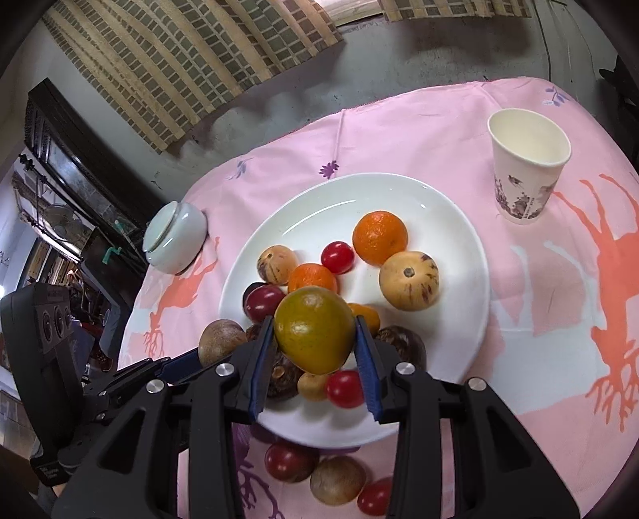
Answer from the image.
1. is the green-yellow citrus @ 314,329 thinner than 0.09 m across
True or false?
True.
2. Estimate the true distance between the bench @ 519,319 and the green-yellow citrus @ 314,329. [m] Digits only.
0.158
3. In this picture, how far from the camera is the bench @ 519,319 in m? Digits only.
0.134
